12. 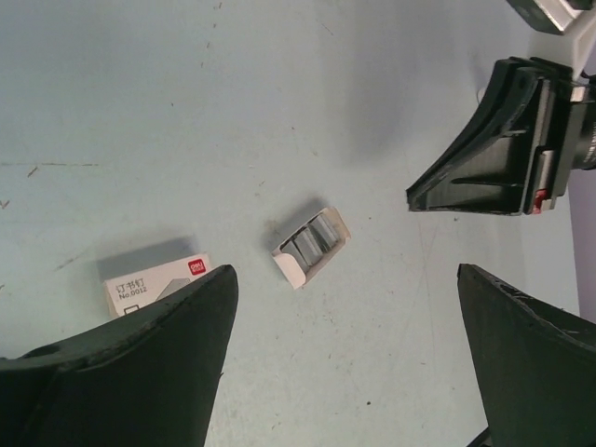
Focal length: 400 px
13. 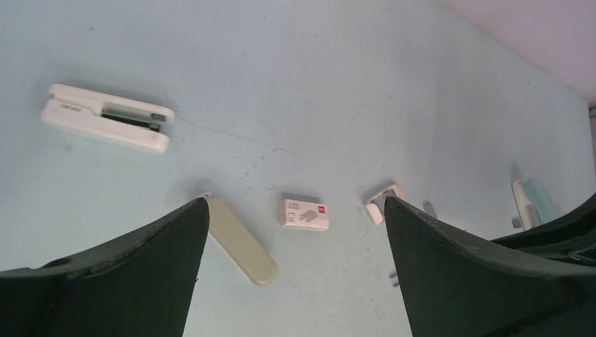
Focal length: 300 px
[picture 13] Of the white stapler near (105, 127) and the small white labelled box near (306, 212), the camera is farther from the small white labelled box.
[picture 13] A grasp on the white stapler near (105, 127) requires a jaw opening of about 4.4cm.
